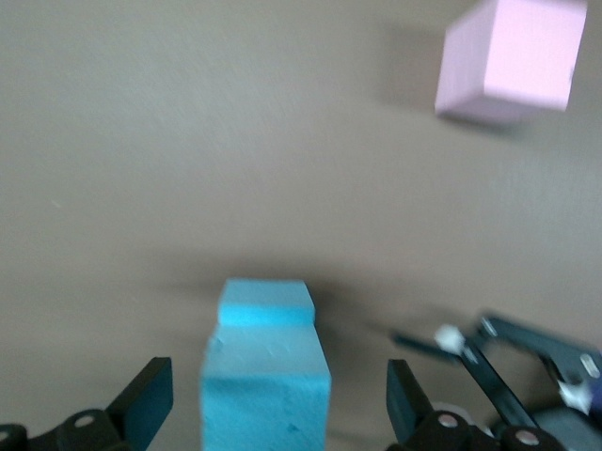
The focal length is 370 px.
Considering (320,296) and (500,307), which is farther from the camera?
(500,307)

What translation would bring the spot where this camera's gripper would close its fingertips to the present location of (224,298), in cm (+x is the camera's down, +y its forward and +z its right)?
(-2.0, 5.9, -3.8)

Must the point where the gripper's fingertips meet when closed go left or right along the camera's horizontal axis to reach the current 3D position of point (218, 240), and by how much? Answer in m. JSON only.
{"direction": "left", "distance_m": 0.053}

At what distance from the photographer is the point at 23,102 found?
0.242 m

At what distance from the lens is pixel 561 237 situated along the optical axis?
0.305 m

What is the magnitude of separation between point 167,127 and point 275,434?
20.7cm

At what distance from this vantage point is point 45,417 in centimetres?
27.2

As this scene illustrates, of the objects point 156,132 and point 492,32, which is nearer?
point 492,32

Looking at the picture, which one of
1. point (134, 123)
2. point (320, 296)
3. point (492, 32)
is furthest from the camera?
point (320, 296)

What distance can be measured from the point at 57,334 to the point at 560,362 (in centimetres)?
33.2

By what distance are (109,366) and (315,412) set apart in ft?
0.637

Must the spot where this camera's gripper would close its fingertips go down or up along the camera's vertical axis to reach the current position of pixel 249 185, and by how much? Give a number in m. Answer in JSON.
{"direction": "up", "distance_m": 0.095}

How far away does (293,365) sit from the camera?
159 millimetres

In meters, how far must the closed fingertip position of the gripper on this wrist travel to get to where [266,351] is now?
0.011

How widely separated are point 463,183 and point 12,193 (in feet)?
1.082

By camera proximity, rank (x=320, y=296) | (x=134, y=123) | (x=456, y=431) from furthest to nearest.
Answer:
1. (x=320, y=296)
2. (x=134, y=123)
3. (x=456, y=431)

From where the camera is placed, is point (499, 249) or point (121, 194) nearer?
point (121, 194)

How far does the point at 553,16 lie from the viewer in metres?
0.207

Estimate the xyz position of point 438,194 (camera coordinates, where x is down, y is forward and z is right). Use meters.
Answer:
(-0.028, 0.287, 0.106)

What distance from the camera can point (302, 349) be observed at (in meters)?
0.177

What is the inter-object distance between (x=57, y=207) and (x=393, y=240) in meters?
0.247

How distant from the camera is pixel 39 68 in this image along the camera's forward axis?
0.241 meters

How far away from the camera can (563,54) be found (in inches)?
8.33

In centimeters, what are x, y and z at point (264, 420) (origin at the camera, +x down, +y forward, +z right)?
(8.0, 15.3, -1.6)

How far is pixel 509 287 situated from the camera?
0.305 m

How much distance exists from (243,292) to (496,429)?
0.172m

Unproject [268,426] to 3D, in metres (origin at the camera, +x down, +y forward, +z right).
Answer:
(0.083, 0.153, -0.015)
